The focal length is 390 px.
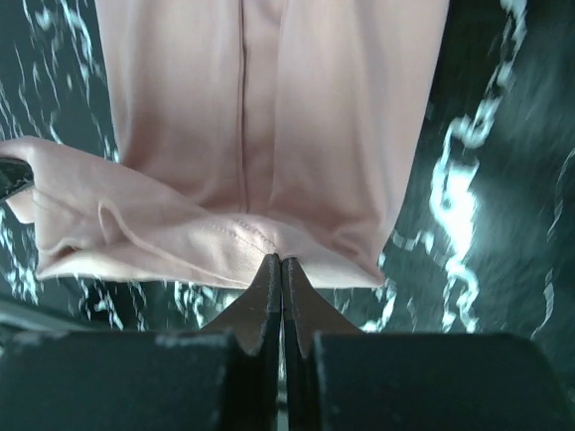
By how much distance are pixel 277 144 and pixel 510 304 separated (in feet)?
0.583

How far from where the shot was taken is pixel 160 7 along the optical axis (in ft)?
0.807

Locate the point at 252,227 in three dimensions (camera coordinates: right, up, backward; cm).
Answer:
(-1.6, -0.6, -17.6)

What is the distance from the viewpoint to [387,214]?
0.241 metres

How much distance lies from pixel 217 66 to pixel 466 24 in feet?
0.477

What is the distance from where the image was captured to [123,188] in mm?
225

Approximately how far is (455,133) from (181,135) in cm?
18.2

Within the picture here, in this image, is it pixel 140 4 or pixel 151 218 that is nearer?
pixel 151 218

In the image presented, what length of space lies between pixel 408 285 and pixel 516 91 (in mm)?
134

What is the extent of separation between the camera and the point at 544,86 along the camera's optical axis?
0.192 meters

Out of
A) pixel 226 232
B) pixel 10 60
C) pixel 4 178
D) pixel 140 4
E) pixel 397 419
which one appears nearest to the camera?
pixel 397 419

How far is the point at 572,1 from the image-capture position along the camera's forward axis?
0.176 metres

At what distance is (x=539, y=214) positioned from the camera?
0.706ft

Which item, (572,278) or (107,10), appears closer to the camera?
(572,278)

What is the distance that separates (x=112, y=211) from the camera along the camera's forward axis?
223mm

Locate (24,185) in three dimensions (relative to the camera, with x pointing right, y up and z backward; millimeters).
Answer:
(-152, 17, -221)

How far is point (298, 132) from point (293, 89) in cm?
2.6

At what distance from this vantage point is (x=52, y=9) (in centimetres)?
29.4

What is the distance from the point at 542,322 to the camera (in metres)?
0.237

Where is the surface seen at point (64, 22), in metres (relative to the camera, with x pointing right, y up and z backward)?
(-0.171, 0.148, -0.294)

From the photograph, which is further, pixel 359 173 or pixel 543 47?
pixel 359 173

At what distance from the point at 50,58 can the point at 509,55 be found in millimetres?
332

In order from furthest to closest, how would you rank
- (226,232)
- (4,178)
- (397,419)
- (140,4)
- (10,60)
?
(10,60) > (140,4) > (4,178) > (226,232) > (397,419)
